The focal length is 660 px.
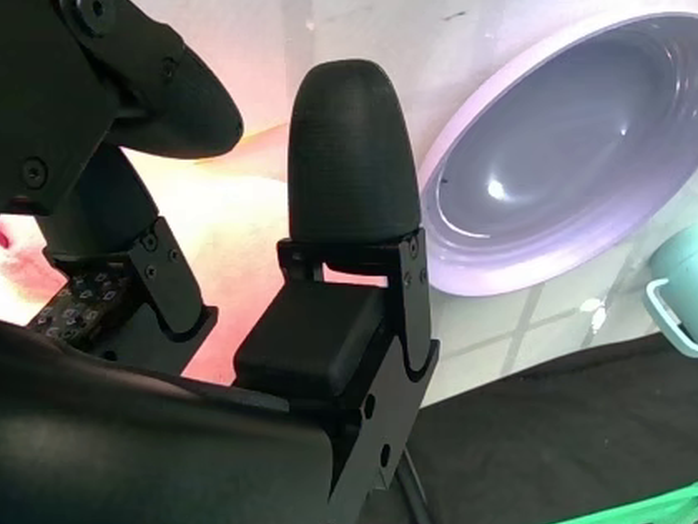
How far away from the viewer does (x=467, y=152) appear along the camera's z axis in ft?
1.066

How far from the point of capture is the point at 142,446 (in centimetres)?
6.4

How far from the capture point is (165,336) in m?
0.137

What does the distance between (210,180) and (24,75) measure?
0.615 feet

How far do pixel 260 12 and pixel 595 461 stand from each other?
0.825 m

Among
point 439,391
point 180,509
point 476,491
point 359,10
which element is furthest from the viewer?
point 476,491

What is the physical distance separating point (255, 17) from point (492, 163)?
15.8 cm

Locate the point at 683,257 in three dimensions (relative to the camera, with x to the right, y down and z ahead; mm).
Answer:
(254, -4, 494)

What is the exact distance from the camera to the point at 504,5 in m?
0.269

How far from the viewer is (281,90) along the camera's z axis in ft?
0.844

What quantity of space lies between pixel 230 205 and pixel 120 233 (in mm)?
140

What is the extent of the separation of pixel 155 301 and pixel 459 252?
26.8 cm

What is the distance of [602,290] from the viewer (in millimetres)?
524

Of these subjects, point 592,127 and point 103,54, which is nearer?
point 103,54

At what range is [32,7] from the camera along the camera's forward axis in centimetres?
7.7

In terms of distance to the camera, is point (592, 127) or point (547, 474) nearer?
point (592, 127)

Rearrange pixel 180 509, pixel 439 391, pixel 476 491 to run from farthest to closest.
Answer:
1. pixel 476 491
2. pixel 439 391
3. pixel 180 509

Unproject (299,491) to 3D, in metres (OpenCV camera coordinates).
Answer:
(-0.006, 0.029, 0.083)

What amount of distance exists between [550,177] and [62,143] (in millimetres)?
327

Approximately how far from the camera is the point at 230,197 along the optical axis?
10.39 inches

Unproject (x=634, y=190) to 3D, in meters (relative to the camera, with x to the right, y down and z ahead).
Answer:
(0.170, -0.042, 0.390)

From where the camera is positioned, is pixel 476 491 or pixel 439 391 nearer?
pixel 439 391

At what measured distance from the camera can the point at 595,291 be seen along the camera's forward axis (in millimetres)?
522
